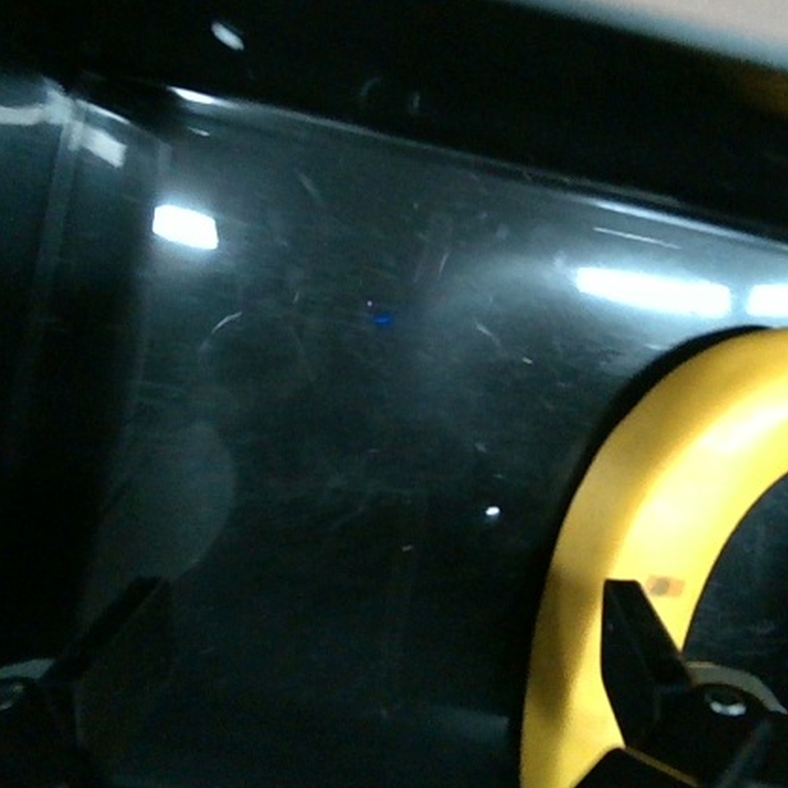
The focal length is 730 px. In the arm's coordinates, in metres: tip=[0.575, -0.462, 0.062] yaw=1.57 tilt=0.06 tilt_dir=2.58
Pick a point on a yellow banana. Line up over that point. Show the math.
Yellow banana: pixel (762, 402)
Spot straight below the gripper: (392, 539)
Offset right in the image ≈ 0.100 m
Offset up in the image ≈ 0.044 m
Image right, in the arm's axes = (cos(yaw), sin(yaw)) = (cos(1.57), sin(1.57)) = (0.001, 1.000)
Image up, in the arm's axes = (-sin(yaw), cos(yaw)) = (-1.000, 0.001)
Move = offset right * image right + offset up * image up = 0.100 * (0.001, 1.000) + 0.044 * (-1.000, 0.001) = (-0.044, 0.100) m
Target = tip + move = (0.575, -0.462) + (-0.044, 0.100) = (0.531, -0.362) m
Length of the move = sqrt((-0.044)^2 + 0.100^2) = 0.109 m
Lined up already (within 0.02 m)? 0.109 >= 0.02, so no
